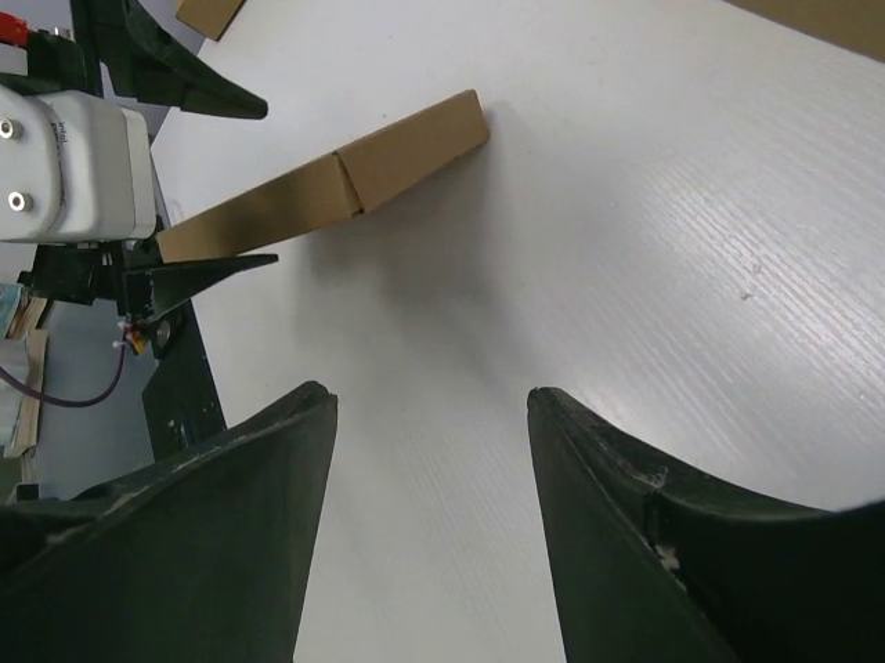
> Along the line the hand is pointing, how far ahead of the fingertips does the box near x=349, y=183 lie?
~0.132 m
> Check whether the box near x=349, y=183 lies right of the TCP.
no
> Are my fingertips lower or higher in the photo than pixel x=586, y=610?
higher
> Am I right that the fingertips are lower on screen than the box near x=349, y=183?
yes
